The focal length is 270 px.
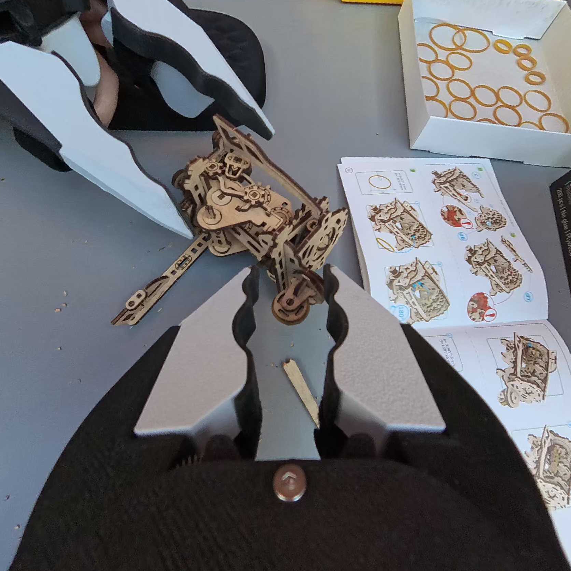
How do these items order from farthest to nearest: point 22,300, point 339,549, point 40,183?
point 40,183, point 22,300, point 339,549

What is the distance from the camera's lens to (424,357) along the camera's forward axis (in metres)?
0.08

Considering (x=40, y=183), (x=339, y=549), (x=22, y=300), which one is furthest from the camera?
(x=40, y=183)

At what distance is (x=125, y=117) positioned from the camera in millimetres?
229

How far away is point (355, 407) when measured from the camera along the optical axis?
0.218 feet

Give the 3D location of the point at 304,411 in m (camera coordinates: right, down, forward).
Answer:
(0.013, 0.082, 0.175)

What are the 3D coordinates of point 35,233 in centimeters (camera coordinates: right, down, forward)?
(-17.7, -3.7, 20.3)

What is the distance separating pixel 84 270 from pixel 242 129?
170mm

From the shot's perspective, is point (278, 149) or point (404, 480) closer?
point (404, 480)

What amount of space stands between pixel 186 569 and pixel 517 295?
0.25 metres

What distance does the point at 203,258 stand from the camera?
205mm

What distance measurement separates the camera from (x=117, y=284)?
19.5 cm

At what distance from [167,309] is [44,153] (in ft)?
0.34

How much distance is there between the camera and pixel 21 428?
16.4 centimetres

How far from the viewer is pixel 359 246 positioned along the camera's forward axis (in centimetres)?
20.6

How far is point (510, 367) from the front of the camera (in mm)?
182

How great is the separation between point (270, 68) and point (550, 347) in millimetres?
335

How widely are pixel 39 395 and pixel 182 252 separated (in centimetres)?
12.2

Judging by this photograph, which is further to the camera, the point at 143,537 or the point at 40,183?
the point at 40,183

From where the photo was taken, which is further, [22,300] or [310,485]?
[22,300]

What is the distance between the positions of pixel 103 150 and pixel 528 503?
0.606 ft

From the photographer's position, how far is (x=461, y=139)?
0.23m

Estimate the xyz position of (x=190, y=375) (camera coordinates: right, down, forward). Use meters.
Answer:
(-0.026, 0.025, 0.076)
